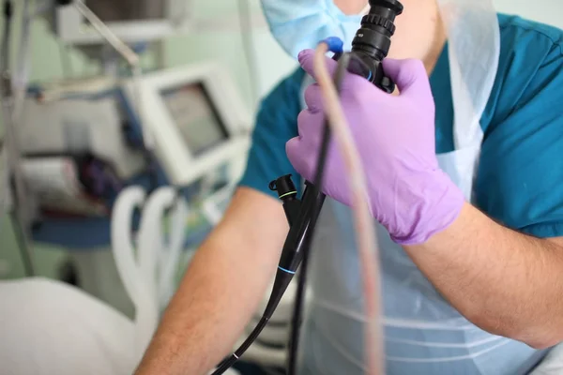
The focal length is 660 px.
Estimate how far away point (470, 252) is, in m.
0.577
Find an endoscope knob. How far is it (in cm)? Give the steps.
Location: (379, 22)
Endpoints: (363, 16), (395, 28)
Apparent size = √((395 − 363)² + (28 − 16)²) = 34 px
True size ≈ 2.7 cm
Distance = focal length × true size / apparent size = 660 × 2.7 / 34 = 52.4 cm
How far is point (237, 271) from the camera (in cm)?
83.5
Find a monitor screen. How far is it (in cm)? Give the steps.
Location: (194, 116)
Endpoints: (175, 87), (212, 146)
Apparent size = √((212 − 175)² + (146 − 87)²) = 70 px
True size ≈ 14.3 cm
Distance = focal length × true size / apparent size = 660 × 14.3 / 70 = 134.8 cm
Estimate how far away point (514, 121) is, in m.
0.652
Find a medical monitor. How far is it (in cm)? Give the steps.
Location: (193, 119)
Endpoints: (159, 71), (238, 165)
Apparent size = √((238 − 159)² + (165 − 71)²) = 123 px
True size ≈ 24.9 cm
Distance = focal length × true size / apparent size = 660 × 24.9 / 123 = 133.6 cm
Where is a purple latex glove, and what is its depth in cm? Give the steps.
Location: (384, 149)
Endpoints: (311, 50), (440, 230)
Apparent size = √((440 − 311)² + (230 − 50)²) = 221 px
True size ≈ 18.8 cm
Distance = focal length × true size / apparent size = 660 × 18.8 / 221 = 56.1 cm
